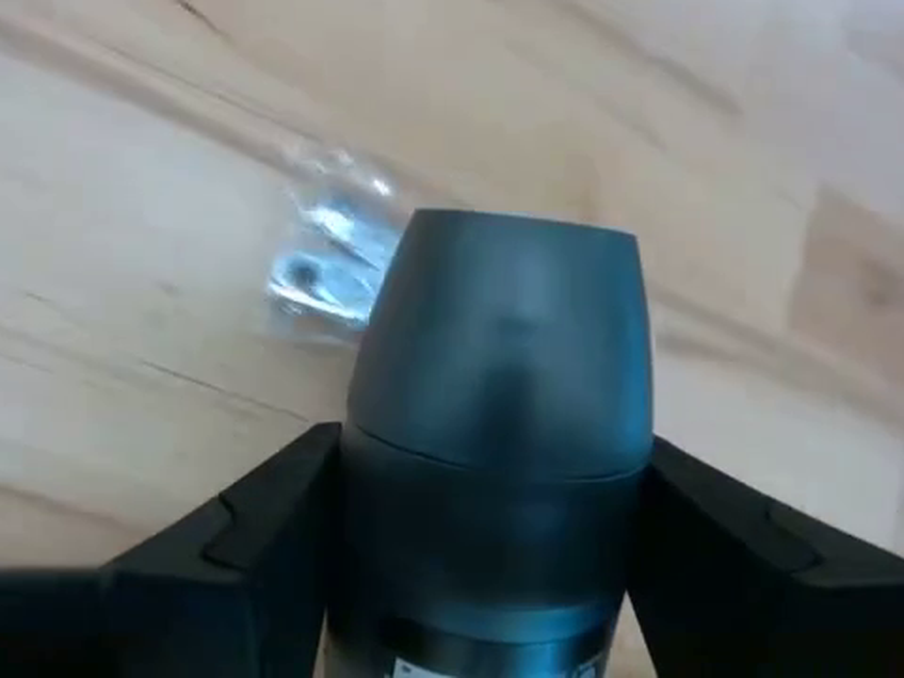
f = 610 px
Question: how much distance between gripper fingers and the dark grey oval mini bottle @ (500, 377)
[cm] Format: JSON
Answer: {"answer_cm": 3.8}

